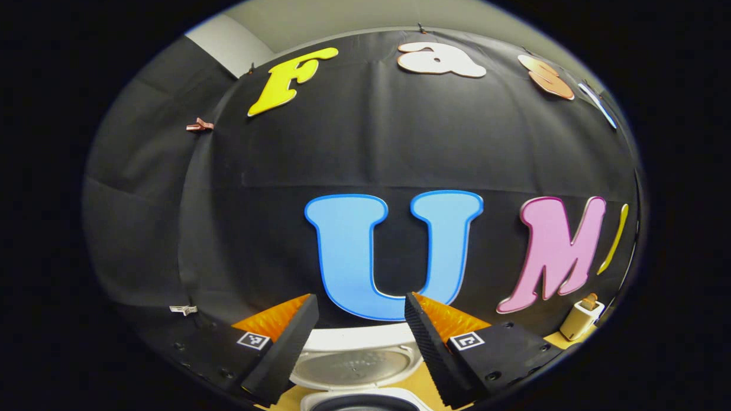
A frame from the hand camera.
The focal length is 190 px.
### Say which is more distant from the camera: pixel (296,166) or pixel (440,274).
My answer is pixel (296,166).

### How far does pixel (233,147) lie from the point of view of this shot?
Maybe 16.8in.

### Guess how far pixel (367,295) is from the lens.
It's 13.1in away.

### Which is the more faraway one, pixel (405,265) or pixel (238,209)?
Pixel (238,209), it's more distant.

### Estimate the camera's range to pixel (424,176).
It's 12.6in away.

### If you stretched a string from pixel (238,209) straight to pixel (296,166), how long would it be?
Straight line: 8.4in.

